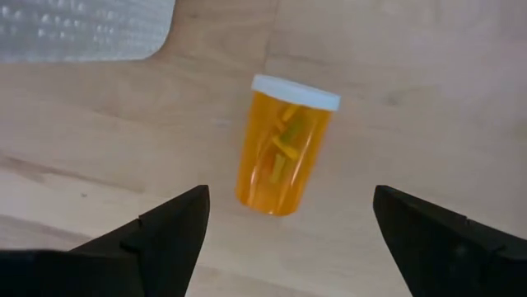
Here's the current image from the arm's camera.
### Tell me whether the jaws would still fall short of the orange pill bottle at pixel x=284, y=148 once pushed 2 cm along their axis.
Yes.

